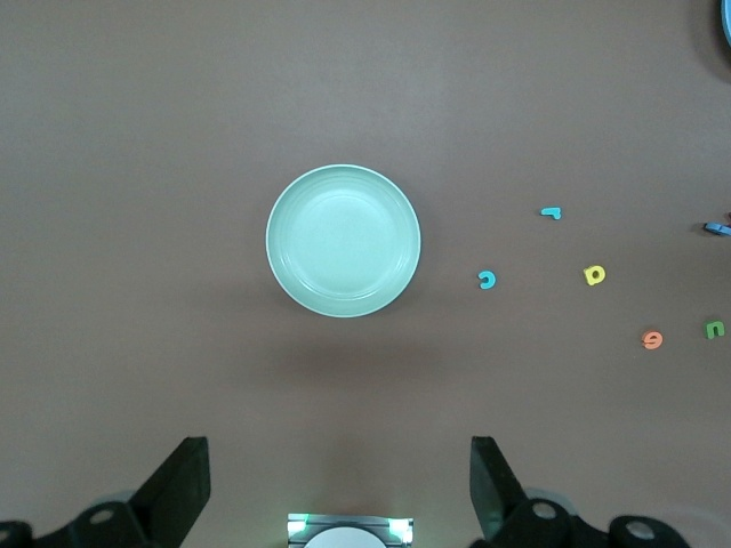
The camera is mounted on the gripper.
Give me the range from the camera to the point at (186, 236). Use cm. Leave out the unit.

59.0

What distance is there between the point at (320, 368) and the point at (404, 32)? Use cm. Leave out the unit.

45.4

How far is the point at (362, 234) away from the point at (465, 160)? Use cm. Leave out the unit.

16.4

Which is at a greater distance from the camera, the point at (404, 32) or the point at (320, 368)?

point at (320, 368)

Tell me the distance from the camera to the point at (311, 93). Use cm. Leave out the unit.

55.3

What depth would a depth sensor at the camera report for the point at (636, 103)? Use cm. Leave out the unit.

55.9

